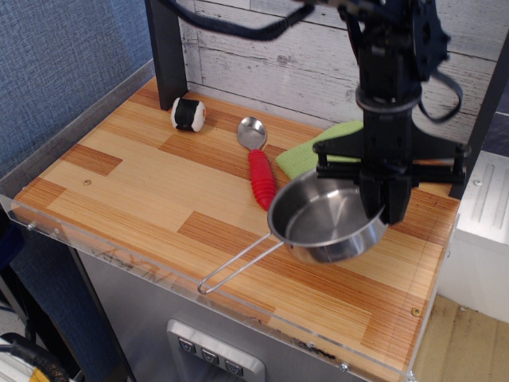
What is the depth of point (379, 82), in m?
0.288
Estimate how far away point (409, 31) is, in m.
0.283
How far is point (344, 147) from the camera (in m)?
0.340
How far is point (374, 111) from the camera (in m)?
0.294
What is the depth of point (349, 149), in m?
0.338
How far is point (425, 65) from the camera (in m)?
0.276
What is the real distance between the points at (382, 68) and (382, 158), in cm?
6.8
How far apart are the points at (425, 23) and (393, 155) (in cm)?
9.3
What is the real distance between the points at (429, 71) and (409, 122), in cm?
3.4
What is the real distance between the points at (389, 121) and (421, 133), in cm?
4.5
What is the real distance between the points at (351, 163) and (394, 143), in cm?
4.4
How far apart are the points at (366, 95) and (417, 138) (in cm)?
5.8
